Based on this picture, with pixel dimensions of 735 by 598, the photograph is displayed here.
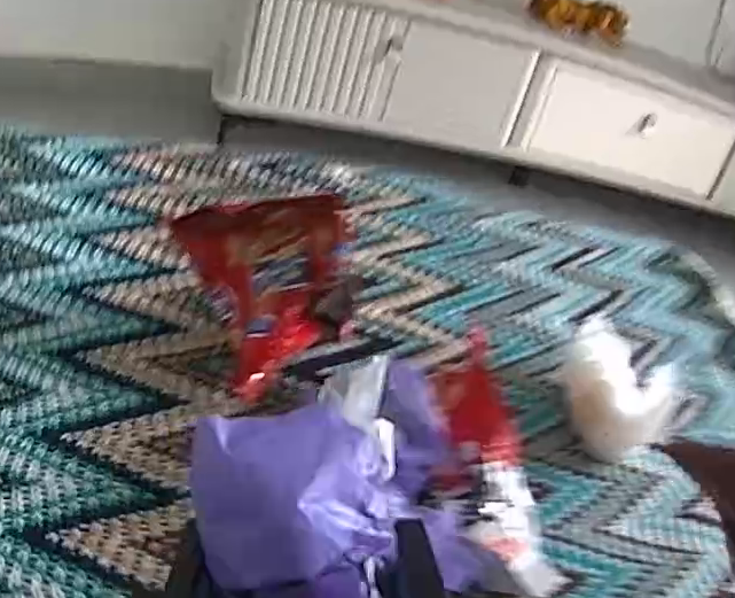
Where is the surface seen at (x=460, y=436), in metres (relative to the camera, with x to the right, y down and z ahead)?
(0.033, 0.048, 0.241)

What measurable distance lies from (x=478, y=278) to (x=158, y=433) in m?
0.201

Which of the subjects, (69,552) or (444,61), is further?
(444,61)

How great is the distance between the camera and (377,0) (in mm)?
1279

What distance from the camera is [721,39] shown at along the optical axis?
1734 mm

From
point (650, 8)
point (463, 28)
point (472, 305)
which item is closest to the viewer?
point (472, 305)

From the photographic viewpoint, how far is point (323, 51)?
1325 millimetres

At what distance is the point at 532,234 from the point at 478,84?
1.080 metres

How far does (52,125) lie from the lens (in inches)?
53.56

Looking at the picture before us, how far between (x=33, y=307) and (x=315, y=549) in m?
0.227

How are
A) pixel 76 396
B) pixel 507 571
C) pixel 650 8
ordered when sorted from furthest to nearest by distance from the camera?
pixel 650 8
pixel 76 396
pixel 507 571

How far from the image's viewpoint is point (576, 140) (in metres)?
1.545

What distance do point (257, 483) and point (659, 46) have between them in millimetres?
1968

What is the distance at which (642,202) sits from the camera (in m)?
1.866

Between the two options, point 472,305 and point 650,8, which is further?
point 650,8

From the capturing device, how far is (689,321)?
15.85 inches

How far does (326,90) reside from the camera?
1.378 metres

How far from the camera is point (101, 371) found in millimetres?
257

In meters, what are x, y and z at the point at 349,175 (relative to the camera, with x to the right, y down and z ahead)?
(-0.011, -0.076, 0.431)

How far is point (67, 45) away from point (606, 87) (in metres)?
1.244

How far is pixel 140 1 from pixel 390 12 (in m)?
0.594

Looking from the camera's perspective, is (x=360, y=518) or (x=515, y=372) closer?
(x=360, y=518)

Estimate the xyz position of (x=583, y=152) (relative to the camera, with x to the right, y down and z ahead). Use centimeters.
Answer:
(50.3, -34.4, 156.5)
